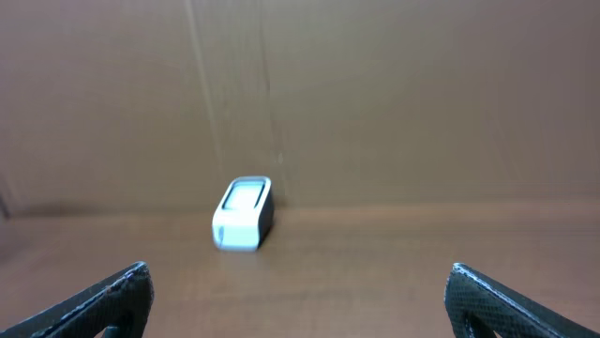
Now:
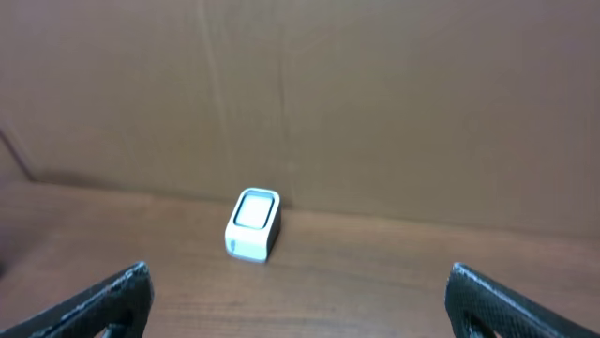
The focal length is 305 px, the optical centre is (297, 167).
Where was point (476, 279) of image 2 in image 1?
on the gripper
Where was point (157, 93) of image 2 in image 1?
[148, 97]
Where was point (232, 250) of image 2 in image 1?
[221, 240]
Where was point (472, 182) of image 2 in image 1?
[467, 147]
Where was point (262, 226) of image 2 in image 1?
[253, 206]
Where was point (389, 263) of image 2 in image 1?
[395, 236]
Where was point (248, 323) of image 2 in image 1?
[237, 303]
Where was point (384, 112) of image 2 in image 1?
[366, 83]
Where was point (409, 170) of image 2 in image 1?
[401, 143]
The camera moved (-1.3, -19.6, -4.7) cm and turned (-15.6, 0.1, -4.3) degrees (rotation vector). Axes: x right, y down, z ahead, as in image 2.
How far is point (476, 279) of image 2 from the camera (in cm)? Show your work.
In image 1: it moves with the camera, so can't triangulate
Estimated depth ≈ 8.0 cm
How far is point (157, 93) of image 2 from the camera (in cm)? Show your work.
In image 1: (148, 97)
Lens distortion: small
Without the rotation = (148, 97) rotated by (15.6, -0.1, 4.3) degrees = (140, -12)
Parallax in y = -12 - 93 = -105 px
Pixels from centre = -12 - 167 = -179 px
Depth = (focal length · move down - pixels from centre · move ahead) / parallax = (305 · (-19.6) - (-179) · (-4.7)) / (-105) = (-5978 - 841.3) / (-105) = -6819.3 / (-105) = 64.9 cm
